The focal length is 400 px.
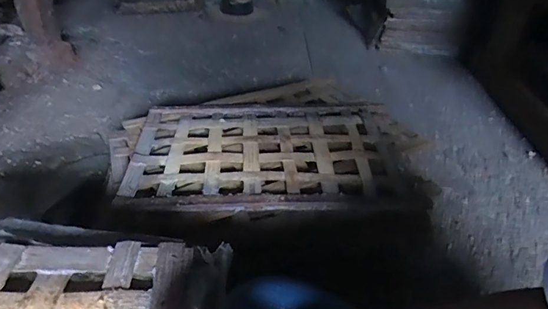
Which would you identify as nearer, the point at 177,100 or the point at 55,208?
the point at 55,208

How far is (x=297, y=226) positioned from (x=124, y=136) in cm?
40.9

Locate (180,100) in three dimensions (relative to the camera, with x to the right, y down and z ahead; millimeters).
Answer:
(-277, -160, 1196)

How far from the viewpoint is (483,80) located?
3.932 ft

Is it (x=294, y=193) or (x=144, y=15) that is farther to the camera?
(x=144, y=15)

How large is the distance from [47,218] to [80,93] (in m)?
0.554

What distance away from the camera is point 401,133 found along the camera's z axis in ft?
2.755

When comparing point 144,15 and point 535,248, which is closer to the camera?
point 535,248

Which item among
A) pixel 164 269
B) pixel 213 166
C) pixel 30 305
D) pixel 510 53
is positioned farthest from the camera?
pixel 510 53

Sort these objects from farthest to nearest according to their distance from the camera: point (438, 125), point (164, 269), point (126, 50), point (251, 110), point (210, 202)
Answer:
point (126, 50) > point (438, 125) > point (251, 110) > point (210, 202) > point (164, 269)

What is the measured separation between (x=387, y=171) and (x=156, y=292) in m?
0.484

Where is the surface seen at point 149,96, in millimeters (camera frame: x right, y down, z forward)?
(-360, -169, 1174)

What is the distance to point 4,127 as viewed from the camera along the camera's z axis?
3.239 feet

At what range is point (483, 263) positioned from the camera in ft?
2.351

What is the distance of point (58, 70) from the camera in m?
1.248

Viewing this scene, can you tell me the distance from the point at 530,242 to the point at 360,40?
3.624 ft

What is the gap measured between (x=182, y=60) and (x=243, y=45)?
24.2 centimetres

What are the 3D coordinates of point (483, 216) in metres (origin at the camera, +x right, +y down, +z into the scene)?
(0.434, 0.129, 0.829)

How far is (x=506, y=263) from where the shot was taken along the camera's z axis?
720 millimetres

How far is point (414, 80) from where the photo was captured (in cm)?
126.9

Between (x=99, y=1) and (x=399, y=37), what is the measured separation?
4.284ft

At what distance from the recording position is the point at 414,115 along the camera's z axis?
1.171 m

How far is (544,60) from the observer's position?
0.901 metres
